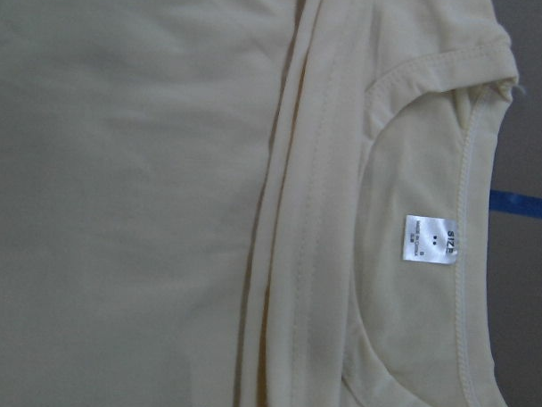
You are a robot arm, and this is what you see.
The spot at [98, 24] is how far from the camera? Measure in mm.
Somewhere near 178 millimetres.
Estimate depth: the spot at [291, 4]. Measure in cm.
The spot at [291, 4] sits about 19.2 centimetres away.
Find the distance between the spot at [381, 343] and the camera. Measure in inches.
It's about 7.1 inches away.
